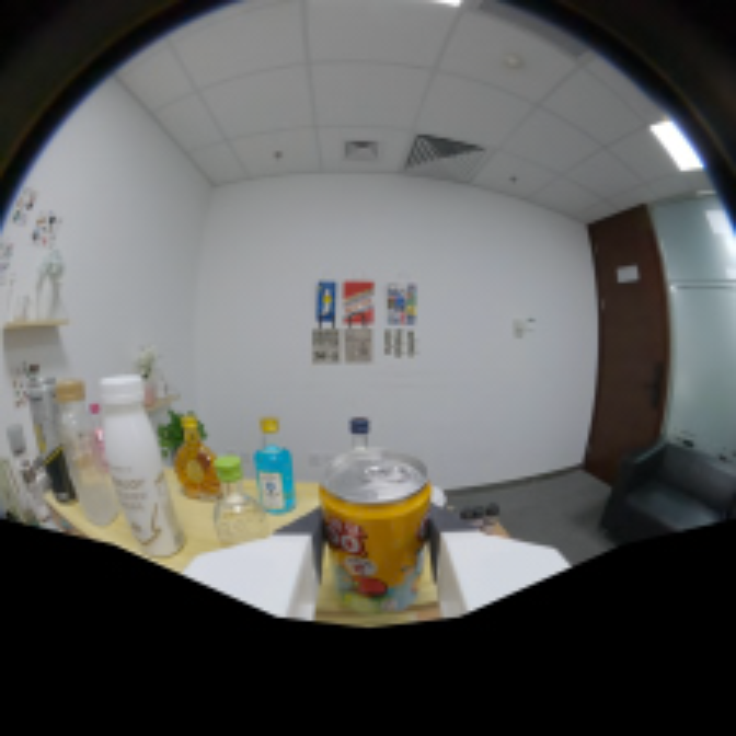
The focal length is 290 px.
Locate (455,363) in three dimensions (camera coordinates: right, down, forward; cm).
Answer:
(62.8, -5.0, 201.5)

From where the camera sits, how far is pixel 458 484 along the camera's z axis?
211.9 cm

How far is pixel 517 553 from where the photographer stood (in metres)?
0.066

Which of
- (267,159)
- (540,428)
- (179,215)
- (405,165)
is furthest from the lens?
(540,428)

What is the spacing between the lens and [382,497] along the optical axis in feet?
0.306

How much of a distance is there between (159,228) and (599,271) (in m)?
3.600

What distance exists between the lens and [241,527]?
0.152 meters

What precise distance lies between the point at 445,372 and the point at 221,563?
6.701ft

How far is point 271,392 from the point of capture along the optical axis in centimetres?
193.8

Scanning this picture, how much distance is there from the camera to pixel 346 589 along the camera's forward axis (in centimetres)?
10.6

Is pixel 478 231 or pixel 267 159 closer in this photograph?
pixel 267 159

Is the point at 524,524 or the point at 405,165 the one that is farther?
the point at 405,165

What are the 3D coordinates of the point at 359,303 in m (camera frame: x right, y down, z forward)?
(-0.057, -0.452, 1.928)

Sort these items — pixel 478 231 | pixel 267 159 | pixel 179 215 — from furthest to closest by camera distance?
pixel 478 231 > pixel 267 159 > pixel 179 215

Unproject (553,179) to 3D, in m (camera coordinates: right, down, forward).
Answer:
(1.431, -1.477, 1.456)

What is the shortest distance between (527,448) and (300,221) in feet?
8.439

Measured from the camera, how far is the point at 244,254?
72.16 inches

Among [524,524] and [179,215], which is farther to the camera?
[524,524]

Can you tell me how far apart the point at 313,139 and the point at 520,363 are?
7.329ft

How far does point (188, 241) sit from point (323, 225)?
100.4 cm

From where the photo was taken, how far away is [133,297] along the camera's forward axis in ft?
3.585

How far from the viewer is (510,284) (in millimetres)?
1992

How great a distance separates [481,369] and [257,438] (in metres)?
1.732
